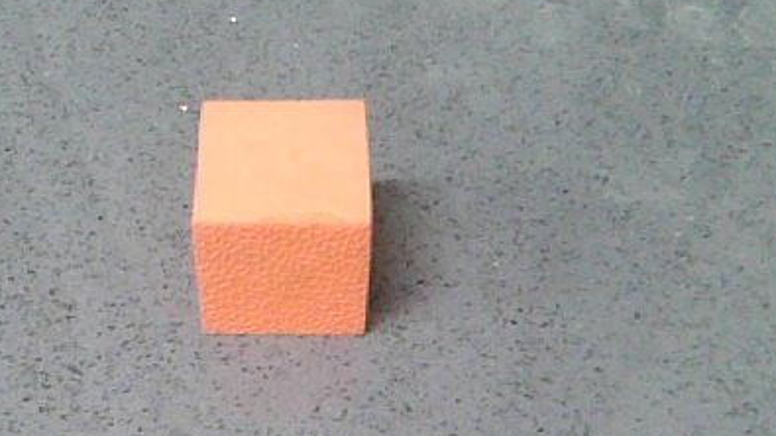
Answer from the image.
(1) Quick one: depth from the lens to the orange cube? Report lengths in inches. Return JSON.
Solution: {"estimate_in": 12.3}
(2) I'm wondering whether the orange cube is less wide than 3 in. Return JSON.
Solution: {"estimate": true}
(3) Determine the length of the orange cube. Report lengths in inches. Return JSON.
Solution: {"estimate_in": 3.3}
